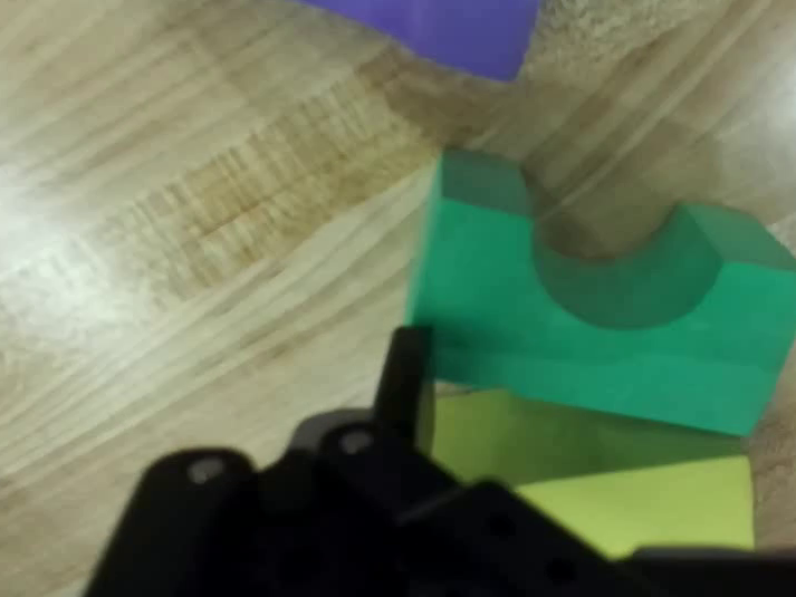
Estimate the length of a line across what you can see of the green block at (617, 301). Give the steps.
Physical size ≈ 7.4 cm
Endpoints: (419, 257), (792, 340)
Apparent size = √((792 - 419)² + (340 - 257)²) = 382 px
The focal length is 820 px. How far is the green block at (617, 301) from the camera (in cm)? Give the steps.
Distance = focal length · physical size / apparent size = 820 · 7.4 / 382 = 15.9 cm
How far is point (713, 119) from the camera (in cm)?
17.9
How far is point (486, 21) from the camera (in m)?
0.133
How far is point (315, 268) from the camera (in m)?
0.187
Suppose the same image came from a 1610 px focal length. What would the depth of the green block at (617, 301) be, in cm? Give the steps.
Distance = focal length · physical size / apparent size = 1610 · 7.4 / 382 = 31.2 cm
